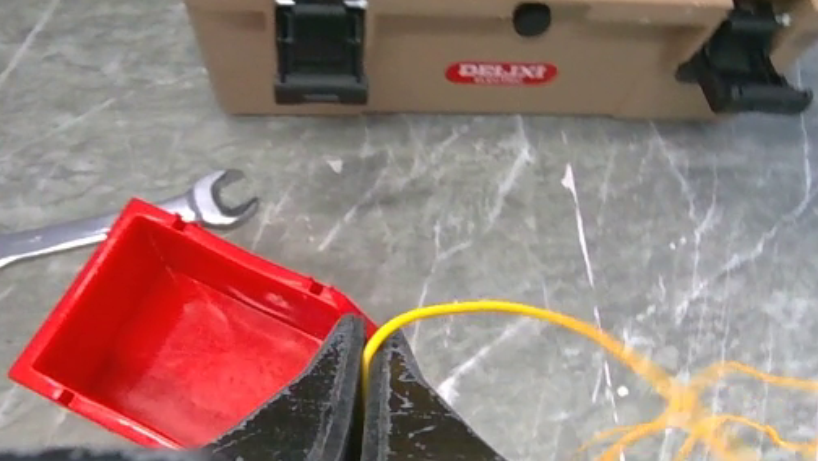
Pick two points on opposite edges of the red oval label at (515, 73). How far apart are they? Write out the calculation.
True span: about 7.8 cm
Edges: (447, 72), (555, 75)
Span in the image = sqrt((555 - 447)^2 + (75 - 72)^2) = 108 px
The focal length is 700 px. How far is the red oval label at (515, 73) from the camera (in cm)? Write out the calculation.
Depth = focal length * true span / span in the image = 700 * 7.8 / 108 = 50.6 cm
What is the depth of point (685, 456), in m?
0.465
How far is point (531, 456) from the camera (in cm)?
45.5
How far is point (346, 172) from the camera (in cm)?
52.2
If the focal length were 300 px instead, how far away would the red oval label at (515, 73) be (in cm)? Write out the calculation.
Depth = focal length * true span / span in the image = 300 * 7.8 / 108 = 21.7 cm
